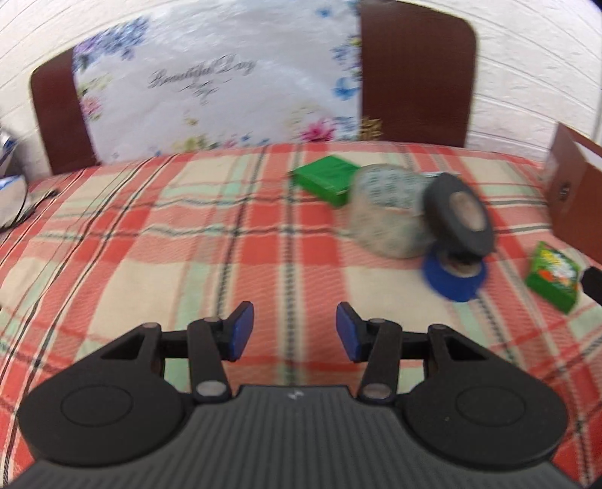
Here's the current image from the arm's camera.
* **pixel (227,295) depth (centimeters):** 19.1
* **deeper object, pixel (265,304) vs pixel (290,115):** pixel (290,115)
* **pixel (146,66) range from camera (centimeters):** 32.6
